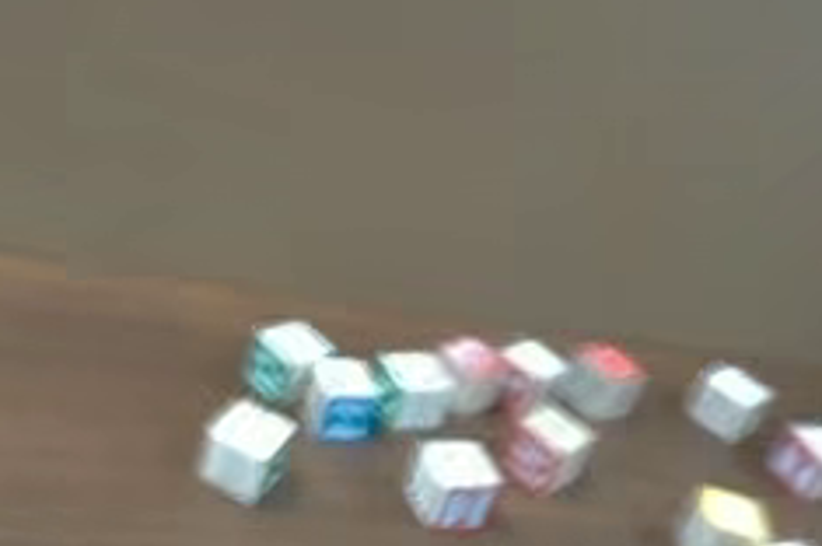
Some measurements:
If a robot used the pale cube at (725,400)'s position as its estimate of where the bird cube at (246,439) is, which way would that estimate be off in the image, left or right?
right
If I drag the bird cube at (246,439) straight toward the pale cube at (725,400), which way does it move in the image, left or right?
right
